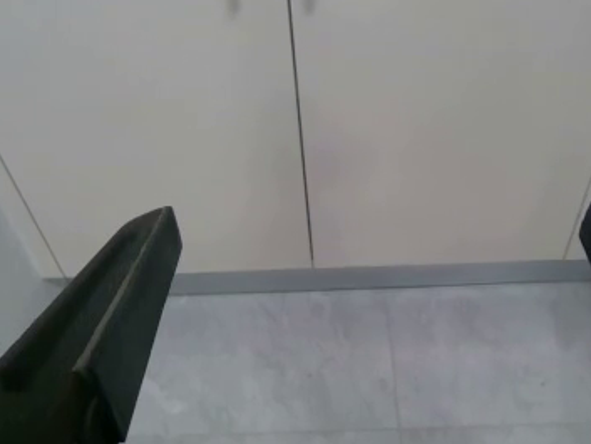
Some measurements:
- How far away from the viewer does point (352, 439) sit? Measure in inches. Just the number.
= 31.8
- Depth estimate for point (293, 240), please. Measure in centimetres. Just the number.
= 88.2
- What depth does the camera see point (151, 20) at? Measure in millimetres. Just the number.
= 648
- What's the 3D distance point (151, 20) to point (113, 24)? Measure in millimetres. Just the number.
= 45
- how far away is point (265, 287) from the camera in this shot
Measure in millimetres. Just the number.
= 1087
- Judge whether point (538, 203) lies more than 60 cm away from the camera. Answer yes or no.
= Yes
